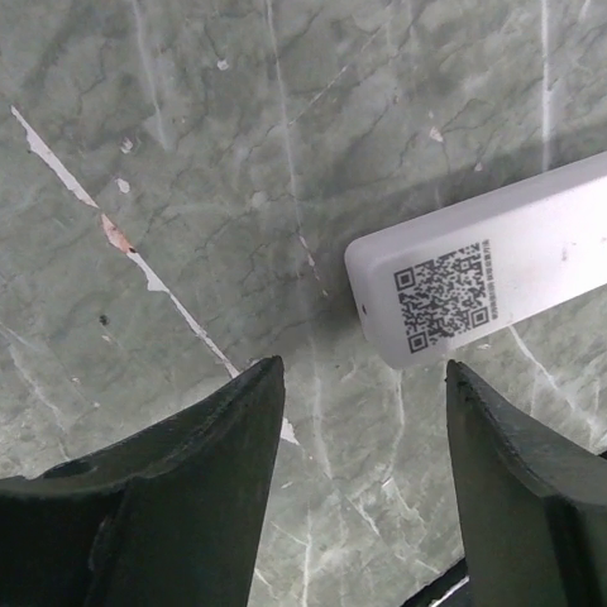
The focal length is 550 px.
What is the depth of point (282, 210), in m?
0.14
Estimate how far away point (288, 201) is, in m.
0.14
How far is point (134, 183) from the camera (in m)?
0.13
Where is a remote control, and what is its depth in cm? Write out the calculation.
Location: (559, 247)
Edge pixels: (557, 169), (599, 287)
Size in pixels = sqrt((599 - 557)^2 + (287 - 169)^2) = 125 px
Real size: about 3.8 cm
Distance = focal length * real size / size in pixels = 550 * 3.8 / 125 = 16.7 cm
